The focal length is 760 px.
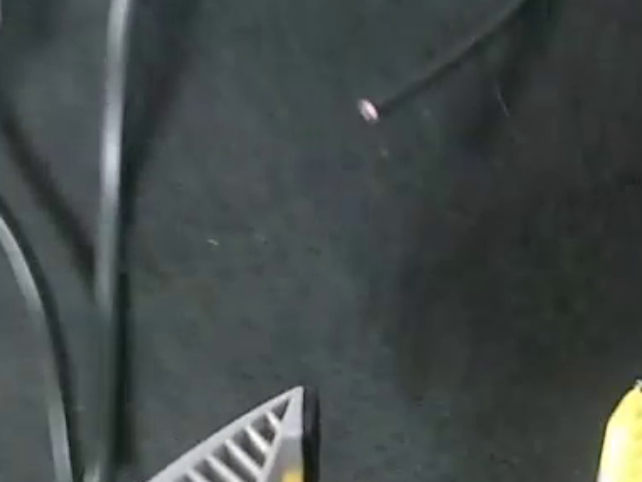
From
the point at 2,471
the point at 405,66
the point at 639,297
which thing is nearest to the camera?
the point at 639,297

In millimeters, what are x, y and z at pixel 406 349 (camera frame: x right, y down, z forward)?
(18, 23, 159)

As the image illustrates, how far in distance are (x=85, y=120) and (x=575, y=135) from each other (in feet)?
0.380

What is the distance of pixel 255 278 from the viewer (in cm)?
17.3

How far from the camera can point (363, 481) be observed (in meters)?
0.161

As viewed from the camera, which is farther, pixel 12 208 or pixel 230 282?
pixel 12 208

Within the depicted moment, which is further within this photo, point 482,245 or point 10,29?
point 10,29

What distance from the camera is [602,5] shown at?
0.491 feet

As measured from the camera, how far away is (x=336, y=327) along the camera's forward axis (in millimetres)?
165

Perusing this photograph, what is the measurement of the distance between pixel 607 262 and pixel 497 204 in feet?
0.080

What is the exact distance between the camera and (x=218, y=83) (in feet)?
0.590

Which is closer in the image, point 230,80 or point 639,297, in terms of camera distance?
point 639,297

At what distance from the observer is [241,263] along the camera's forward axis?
0.573 ft

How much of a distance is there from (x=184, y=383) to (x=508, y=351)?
0.076 meters

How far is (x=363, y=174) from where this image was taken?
16.5cm

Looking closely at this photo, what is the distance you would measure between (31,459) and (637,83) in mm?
165

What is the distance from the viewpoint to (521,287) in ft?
0.496

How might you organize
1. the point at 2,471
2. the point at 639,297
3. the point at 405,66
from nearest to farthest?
the point at 639,297 < the point at 405,66 < the point at 2,471

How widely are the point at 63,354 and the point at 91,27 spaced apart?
8.0 centimetres

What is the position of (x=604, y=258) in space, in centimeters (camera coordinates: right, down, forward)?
(5.5, 0.3, 14.6)

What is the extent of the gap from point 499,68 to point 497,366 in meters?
0.060

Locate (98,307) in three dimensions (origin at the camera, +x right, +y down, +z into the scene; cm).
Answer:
(-5.4, 1.6, 18.8)

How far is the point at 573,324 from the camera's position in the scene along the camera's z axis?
0.147 metres
